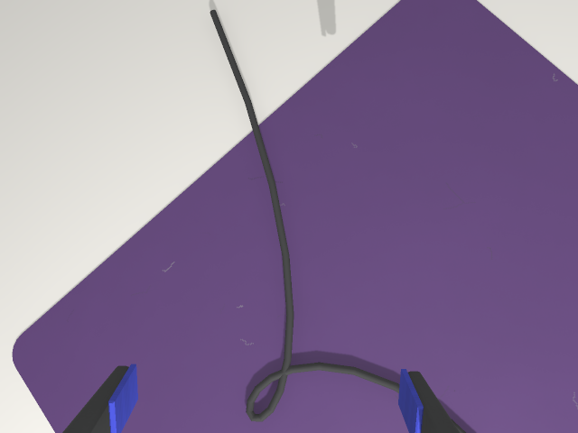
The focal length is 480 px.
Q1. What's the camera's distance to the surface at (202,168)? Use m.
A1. I'd say 0.288 meters.

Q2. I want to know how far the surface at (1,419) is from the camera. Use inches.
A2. Its depth is about 11.1 inches.

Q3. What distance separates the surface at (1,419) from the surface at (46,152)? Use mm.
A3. approx 164 millimeters

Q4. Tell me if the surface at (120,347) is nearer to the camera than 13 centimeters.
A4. No.

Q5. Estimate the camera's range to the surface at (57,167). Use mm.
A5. That's 306 millimeters.

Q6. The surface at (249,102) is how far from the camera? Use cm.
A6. It's 28.6 centimeters away.

